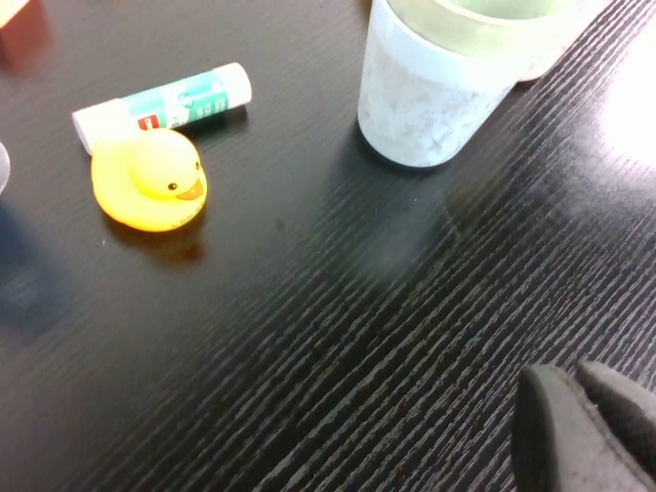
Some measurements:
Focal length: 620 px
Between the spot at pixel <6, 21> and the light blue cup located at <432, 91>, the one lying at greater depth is the spot at pixel <6, 21>.
